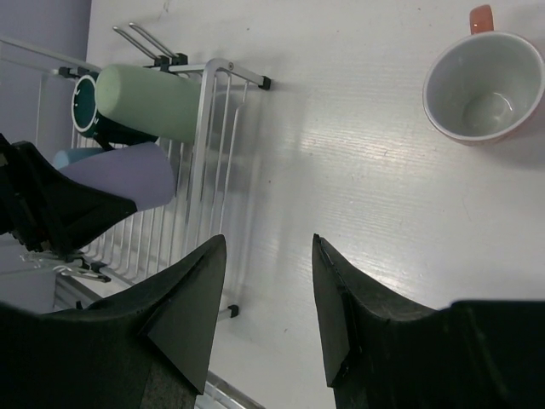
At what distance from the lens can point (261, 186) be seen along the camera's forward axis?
1.377 feet

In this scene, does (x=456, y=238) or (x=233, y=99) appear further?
(x=233, y=99)

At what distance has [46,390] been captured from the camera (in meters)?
0.043

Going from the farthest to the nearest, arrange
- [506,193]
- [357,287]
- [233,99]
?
[233,99]
[506,193]
[357,287]

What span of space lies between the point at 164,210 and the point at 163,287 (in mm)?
465

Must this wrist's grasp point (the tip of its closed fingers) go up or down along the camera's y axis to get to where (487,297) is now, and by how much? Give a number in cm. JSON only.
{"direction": "down", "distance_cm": 6.3}

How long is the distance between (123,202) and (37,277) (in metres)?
0.543

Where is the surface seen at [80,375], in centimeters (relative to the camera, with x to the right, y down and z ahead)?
(-3.0, 2.6, 4.9)

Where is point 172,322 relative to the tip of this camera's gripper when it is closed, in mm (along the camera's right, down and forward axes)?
(-20, 10, -70)

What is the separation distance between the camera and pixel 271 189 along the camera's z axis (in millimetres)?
411

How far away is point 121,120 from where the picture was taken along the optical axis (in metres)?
0.349

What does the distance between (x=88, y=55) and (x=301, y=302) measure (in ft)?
2.090

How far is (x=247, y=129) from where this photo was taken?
43.2 centimetres

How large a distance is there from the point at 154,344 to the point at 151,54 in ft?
1.497

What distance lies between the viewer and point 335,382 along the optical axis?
87mm

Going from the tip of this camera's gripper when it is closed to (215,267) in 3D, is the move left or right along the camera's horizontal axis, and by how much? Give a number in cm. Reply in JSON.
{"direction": "left", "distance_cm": 1.9}

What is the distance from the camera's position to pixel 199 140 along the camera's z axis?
0.343 m

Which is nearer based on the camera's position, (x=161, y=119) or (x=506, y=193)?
(x=506, y=193)

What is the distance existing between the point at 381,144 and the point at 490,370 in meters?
0.324

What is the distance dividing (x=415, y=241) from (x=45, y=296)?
78.7cm

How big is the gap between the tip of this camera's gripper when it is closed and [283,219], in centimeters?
25.2

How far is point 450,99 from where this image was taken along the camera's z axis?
0.258 metres

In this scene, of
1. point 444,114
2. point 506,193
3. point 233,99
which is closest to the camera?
point 444,114

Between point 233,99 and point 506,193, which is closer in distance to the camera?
point 506,193

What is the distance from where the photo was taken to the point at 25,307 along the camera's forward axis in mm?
703

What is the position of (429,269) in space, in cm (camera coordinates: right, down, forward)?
(13.9, 6.2, 30.9)

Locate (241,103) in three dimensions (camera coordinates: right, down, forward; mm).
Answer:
(-49, -129, 436)
